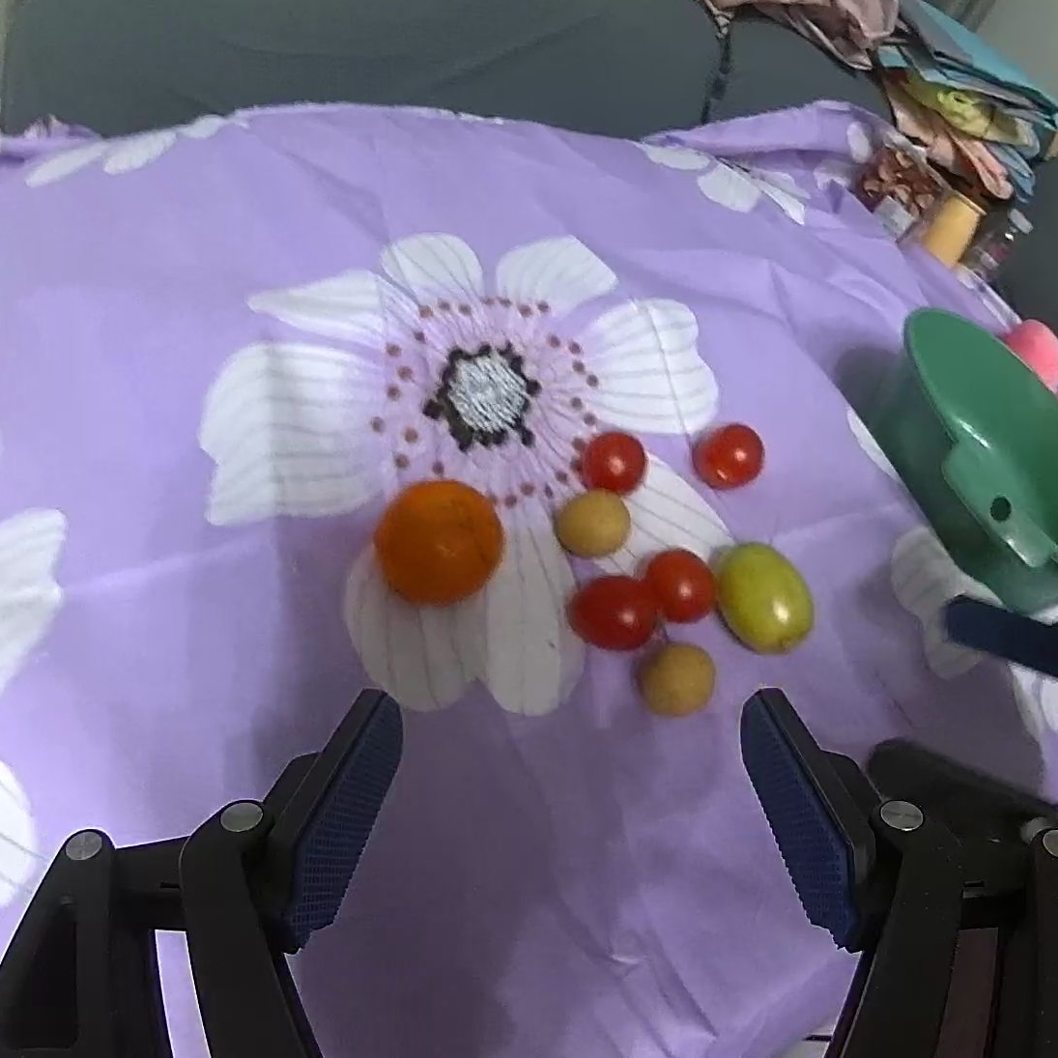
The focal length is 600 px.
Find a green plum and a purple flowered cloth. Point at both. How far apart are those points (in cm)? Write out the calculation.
Green plum: at (763, 599), depth ≈ 20.7 cm
Purple flowered cloth: at (97, 285), depth ≈ 21.0 cm
Difference across the image ≈ 35.0 cm
Depth difference = 21.0 - 20.7 = 0.3 cm
Straight-line distance = √(difference across the image² + depth difference²) = √(35.0² + 0.3²) = 35.0 cm
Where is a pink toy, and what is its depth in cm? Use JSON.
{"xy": [1054, 370], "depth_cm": 50.9}
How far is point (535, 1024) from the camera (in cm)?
11.3
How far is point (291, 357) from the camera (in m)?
0.20
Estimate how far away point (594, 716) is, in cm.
19.1
